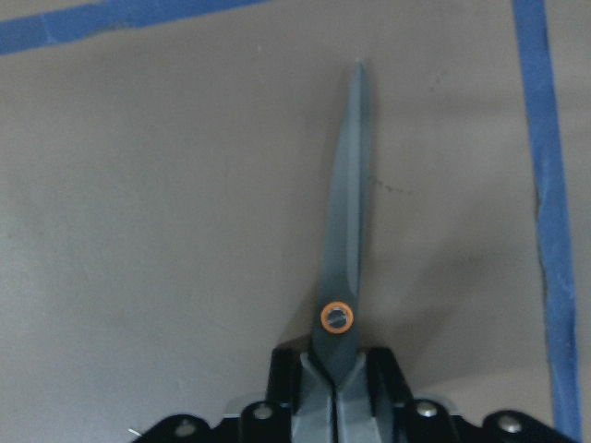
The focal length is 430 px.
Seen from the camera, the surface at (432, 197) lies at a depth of 14 centimeters.
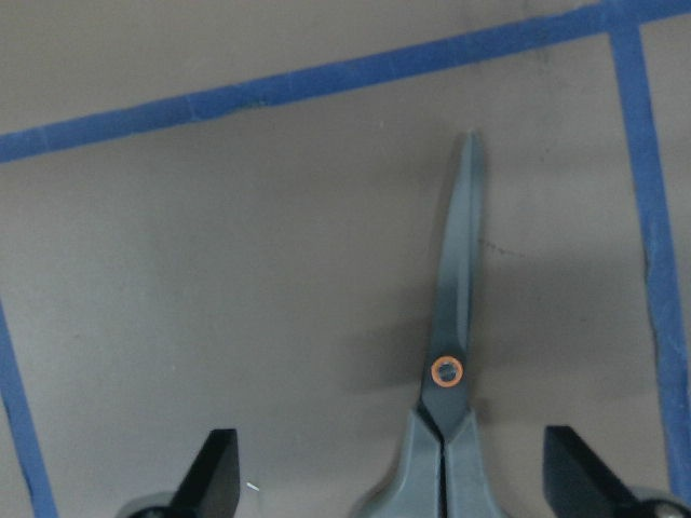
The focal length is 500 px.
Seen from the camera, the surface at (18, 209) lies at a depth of 19 centimeters.
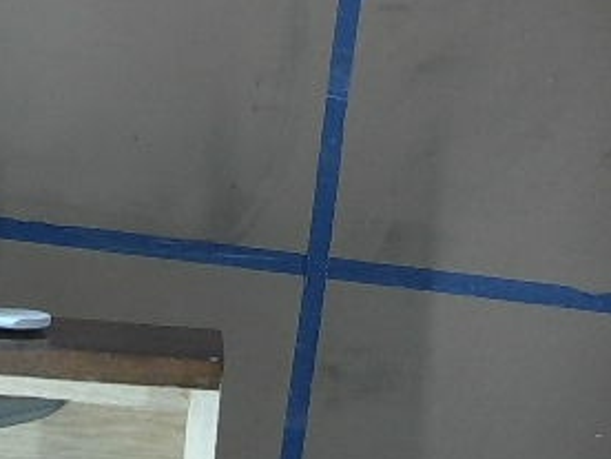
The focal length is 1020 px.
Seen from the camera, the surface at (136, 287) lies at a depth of 47 centimeters.
